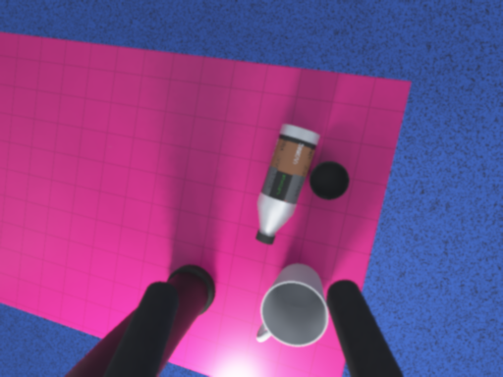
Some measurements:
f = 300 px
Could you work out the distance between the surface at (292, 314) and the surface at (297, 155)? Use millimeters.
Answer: 250
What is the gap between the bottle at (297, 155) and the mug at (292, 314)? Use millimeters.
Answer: 45
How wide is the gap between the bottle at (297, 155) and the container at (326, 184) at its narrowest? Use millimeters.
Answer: 5
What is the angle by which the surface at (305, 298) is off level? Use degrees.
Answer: 0
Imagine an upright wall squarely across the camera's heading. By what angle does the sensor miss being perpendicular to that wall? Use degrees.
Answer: 14
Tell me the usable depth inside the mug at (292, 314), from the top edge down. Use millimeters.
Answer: 95
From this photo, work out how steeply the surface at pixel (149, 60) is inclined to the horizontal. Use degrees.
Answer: 0
